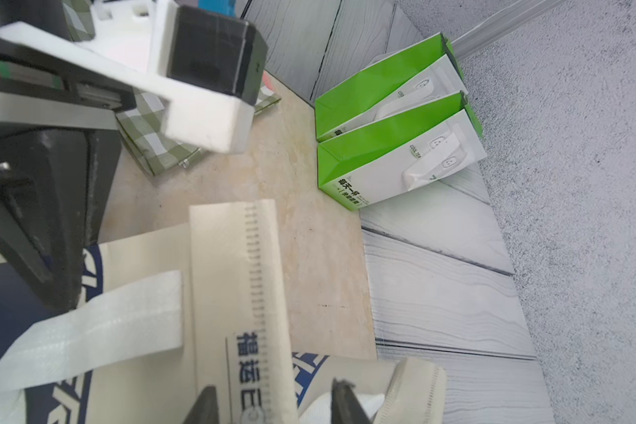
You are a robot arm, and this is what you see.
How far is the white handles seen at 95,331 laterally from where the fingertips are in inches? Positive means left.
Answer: 2.7
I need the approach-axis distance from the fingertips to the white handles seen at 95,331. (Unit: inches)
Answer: 1.1
